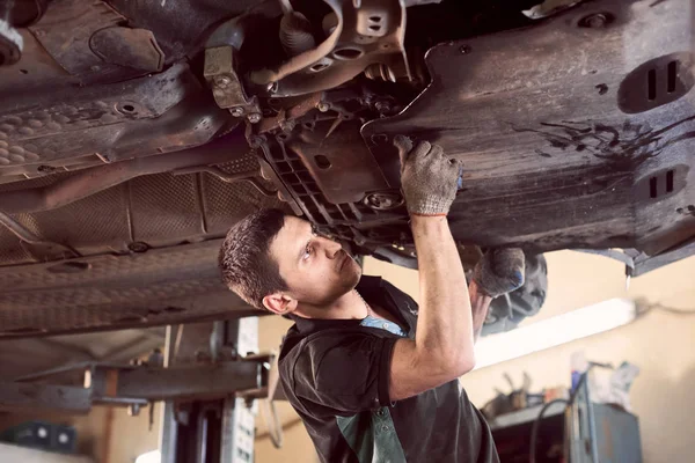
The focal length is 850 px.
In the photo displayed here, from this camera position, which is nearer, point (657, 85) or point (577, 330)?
point (657, 85)

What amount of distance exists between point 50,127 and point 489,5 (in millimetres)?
863

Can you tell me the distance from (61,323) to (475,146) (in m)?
1.75

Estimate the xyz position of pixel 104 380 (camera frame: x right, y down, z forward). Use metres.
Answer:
(-0.92, 0.57, 3.23)

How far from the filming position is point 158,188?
7.63ft

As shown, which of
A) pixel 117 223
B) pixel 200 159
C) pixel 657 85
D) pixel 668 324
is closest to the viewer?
pixel 657 85

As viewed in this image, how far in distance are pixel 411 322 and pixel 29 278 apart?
1184mm

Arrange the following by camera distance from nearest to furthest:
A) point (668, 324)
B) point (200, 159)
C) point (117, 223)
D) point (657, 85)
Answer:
point (657, 85)
point (200, 159)
point (117, 223)
point (668, 324)

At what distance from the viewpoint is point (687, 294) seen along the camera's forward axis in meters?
3.71

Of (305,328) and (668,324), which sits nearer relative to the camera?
(305,328)

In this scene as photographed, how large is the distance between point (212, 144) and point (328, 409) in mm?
648

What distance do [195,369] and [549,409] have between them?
1.37 m

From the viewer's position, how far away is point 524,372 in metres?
4.07

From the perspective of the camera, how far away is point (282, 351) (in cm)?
203

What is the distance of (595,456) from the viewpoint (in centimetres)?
302

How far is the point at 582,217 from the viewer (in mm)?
1921

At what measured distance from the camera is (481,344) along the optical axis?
4.23m

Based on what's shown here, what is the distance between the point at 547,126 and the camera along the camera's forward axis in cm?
161

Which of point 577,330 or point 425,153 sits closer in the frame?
point 425,153

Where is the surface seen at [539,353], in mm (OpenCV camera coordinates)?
(931, 594, 4133)

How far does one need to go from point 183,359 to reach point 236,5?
6.92 ft

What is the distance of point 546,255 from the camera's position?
14.5 feet

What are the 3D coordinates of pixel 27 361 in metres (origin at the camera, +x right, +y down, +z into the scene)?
(-2.47, 1.00, 6.55)
